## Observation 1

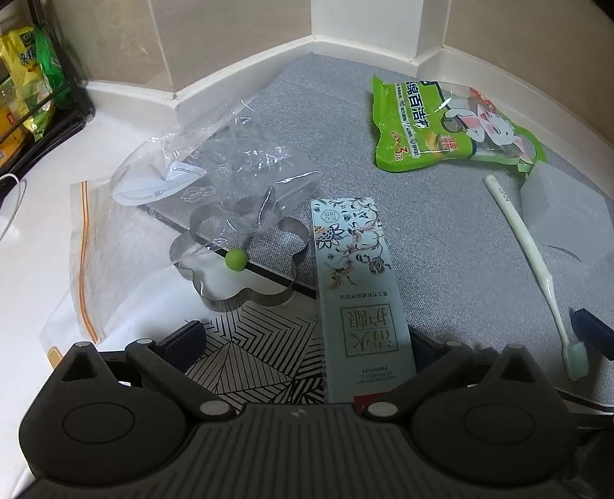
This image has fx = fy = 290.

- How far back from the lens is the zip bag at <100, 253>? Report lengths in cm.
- about 18.2 cm
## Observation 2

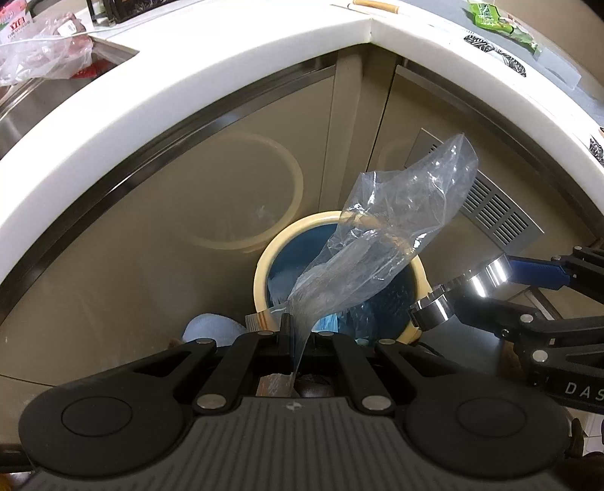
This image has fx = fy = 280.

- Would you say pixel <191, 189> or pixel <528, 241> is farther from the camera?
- pixel <528, 241>
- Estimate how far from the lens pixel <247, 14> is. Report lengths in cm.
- about 24.0 cm
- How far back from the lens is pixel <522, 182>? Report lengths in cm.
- about 26.0 cm
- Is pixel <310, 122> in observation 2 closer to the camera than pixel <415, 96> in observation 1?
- no
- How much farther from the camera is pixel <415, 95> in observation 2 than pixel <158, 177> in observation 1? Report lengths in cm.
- 10.9 cm
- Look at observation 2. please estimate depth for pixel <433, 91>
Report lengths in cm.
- about 27.6 cm
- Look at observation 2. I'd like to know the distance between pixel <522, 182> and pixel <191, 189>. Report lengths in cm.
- about 39.7 cm
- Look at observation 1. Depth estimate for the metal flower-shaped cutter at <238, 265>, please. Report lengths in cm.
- about 16.8 cm
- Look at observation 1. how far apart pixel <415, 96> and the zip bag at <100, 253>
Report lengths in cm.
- about 29.7 cm
